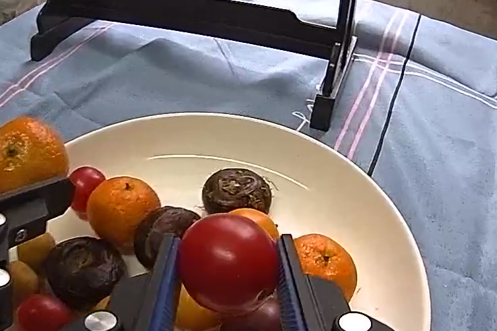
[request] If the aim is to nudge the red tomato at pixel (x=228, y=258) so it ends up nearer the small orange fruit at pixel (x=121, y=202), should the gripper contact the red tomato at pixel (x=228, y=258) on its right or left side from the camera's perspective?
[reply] Right.
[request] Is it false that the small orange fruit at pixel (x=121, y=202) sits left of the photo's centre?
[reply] No.
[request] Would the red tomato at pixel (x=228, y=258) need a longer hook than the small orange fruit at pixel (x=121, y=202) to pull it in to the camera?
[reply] No.
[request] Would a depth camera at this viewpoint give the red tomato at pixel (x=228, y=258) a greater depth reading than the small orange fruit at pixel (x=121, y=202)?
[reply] No.
